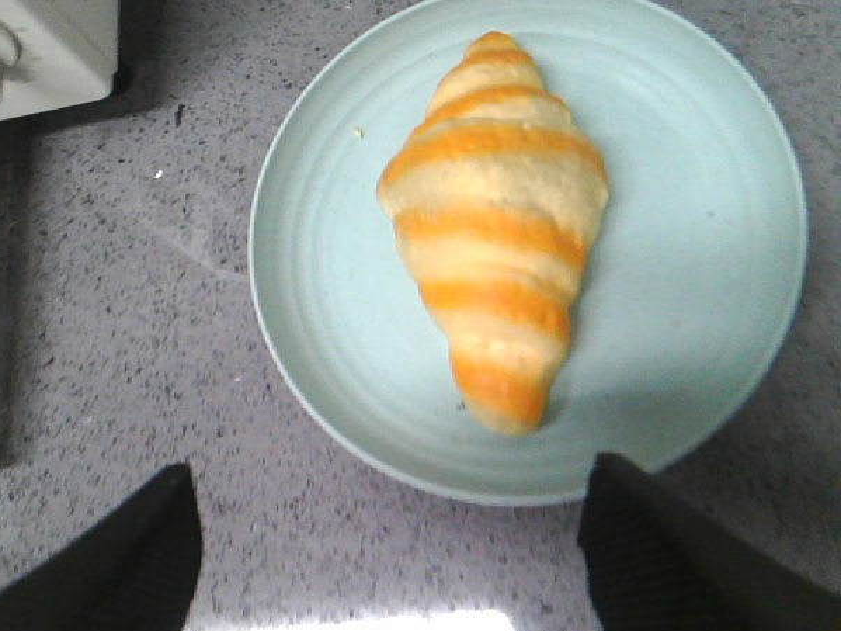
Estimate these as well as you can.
<question>Estimate the straight-line distance from the gripper tips to the plate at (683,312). Roughly is fine.</question>
<answer>Around 175 mm.</answer>
